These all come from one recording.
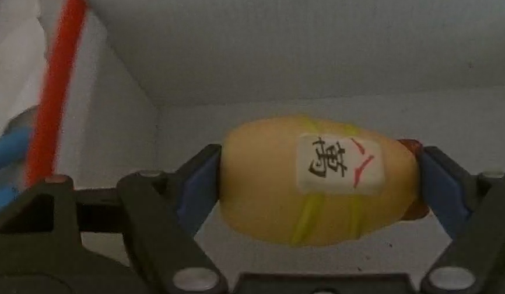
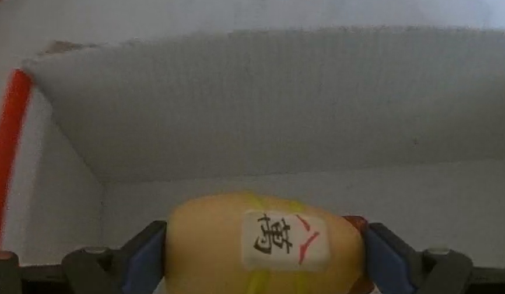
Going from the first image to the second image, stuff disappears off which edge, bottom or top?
bottom

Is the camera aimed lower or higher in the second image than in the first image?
higher

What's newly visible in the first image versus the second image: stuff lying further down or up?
down

